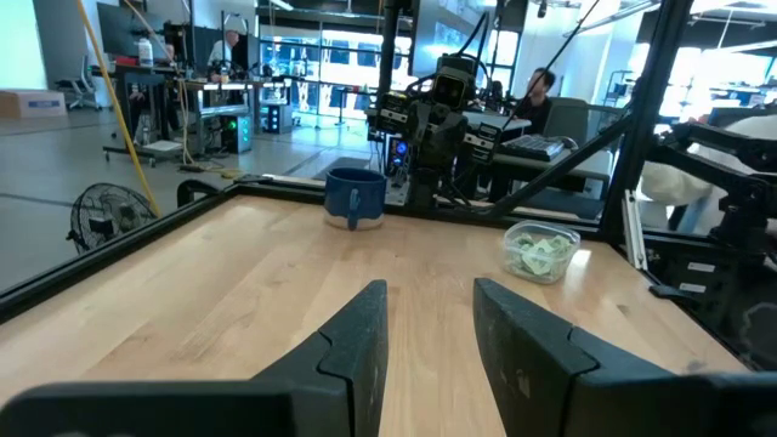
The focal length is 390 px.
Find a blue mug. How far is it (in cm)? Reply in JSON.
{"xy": [355, 198], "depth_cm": 62.5}
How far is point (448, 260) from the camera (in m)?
0.59
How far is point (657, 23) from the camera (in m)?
0.63
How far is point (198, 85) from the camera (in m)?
3.74
